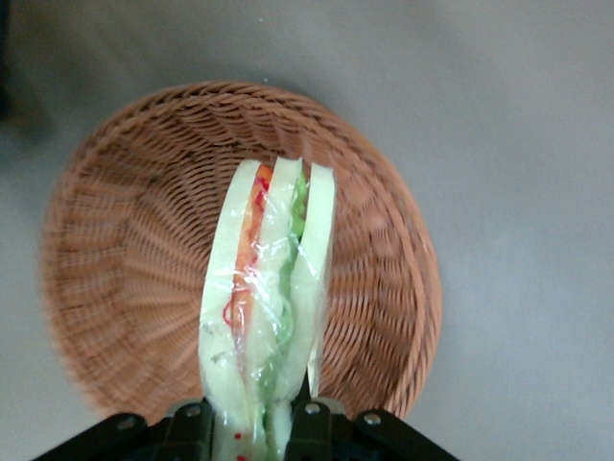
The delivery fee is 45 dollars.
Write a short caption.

A gripper holds a wrapped sandwich over a round wicker basket.

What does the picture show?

A clear-wrapped sandwich with red and green fillings is held by a black gripper above a brown woven basket on a plain grey surface.

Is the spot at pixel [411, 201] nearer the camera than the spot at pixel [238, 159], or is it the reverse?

The spot at pixel [411, 201].

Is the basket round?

Yes, it's round.

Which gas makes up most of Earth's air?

Nitrogen makes up most of Earth's air.

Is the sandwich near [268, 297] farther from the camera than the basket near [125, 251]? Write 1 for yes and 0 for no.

0

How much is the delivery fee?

The delivery fee is 45 dollars.

